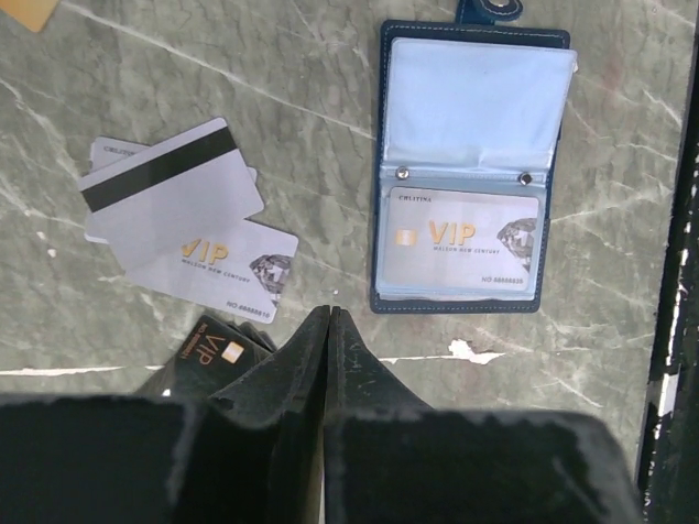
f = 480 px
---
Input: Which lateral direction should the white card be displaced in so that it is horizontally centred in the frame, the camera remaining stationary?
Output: Right
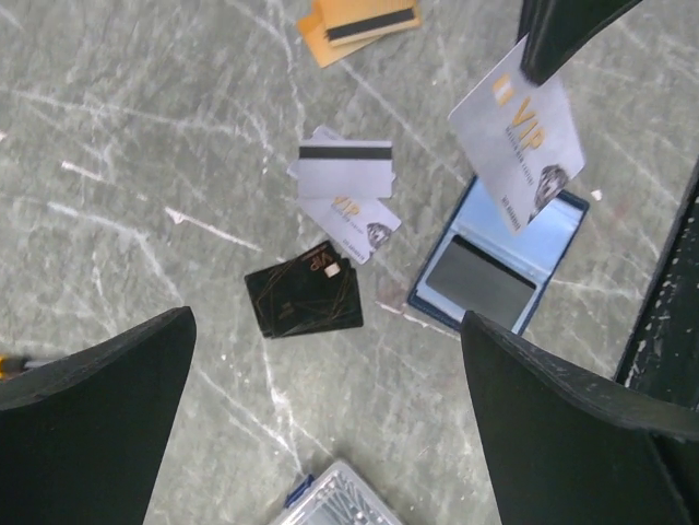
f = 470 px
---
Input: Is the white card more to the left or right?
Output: Right
